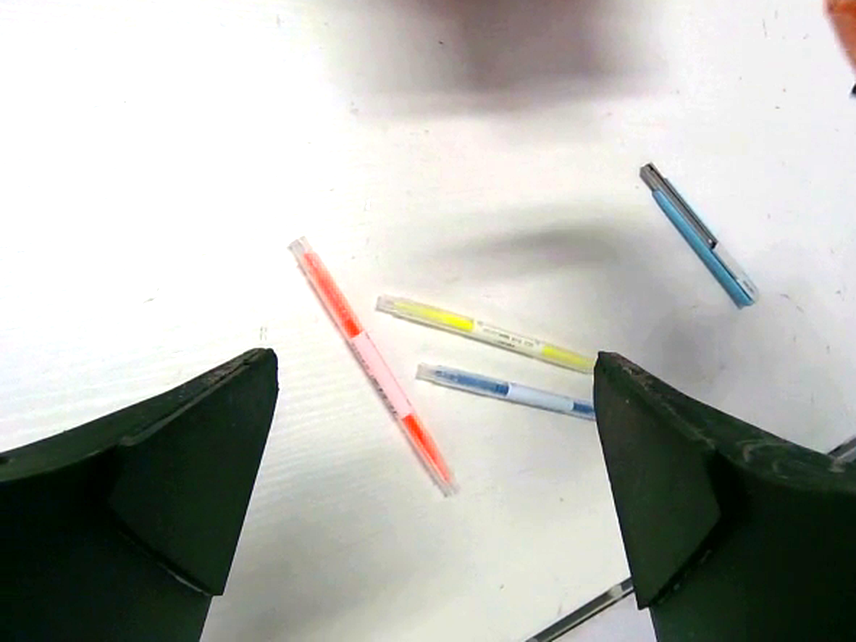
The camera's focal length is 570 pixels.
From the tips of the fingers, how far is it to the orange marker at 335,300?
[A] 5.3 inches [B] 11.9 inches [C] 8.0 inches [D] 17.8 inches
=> A
